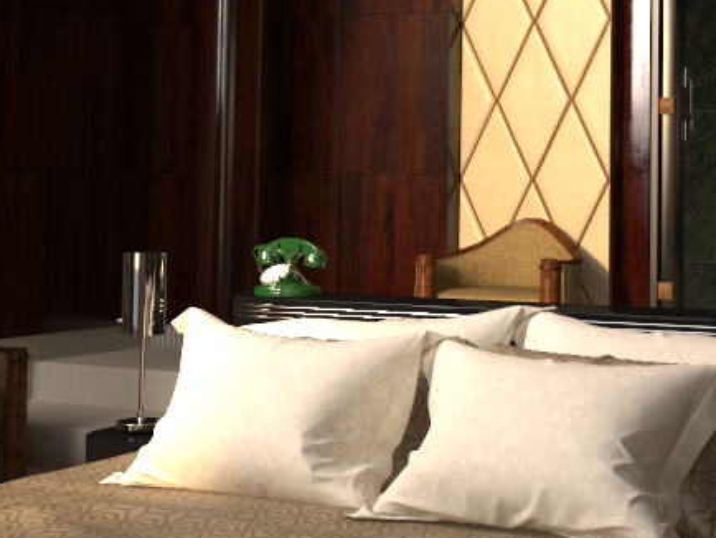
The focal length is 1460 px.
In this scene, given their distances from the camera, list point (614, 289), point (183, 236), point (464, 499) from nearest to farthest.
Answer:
point (464, 499)
point (614, 289)
point (183, 236)

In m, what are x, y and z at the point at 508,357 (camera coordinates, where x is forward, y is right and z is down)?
(2.36, 0.24, 0.14)

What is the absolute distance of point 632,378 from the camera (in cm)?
223

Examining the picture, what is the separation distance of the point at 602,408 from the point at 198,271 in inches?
136

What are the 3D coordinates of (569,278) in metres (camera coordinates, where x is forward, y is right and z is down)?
(4.86, 0.71, 0.03)

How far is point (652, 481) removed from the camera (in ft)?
7.14

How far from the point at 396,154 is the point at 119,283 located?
1.26m

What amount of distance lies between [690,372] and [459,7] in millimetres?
3419

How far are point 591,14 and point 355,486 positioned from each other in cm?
323

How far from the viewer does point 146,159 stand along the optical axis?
6.04 m

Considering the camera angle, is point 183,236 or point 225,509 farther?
point 183,236

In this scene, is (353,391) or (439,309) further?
(439,309)

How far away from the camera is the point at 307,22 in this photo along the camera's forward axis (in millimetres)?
5697

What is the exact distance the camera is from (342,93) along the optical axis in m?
5.63

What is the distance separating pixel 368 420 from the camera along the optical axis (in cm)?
245

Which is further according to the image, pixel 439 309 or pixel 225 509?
pixel 439 309

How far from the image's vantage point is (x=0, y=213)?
534 centimetres

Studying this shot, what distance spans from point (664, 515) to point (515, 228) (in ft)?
10.4

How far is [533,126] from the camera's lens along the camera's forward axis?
535cm

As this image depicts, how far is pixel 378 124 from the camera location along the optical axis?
556 centimetres

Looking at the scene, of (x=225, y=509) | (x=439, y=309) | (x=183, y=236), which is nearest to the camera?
(x=225, y=509)

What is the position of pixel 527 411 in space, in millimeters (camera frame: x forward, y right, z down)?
(2229, 256, 215)

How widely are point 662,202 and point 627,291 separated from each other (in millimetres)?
351
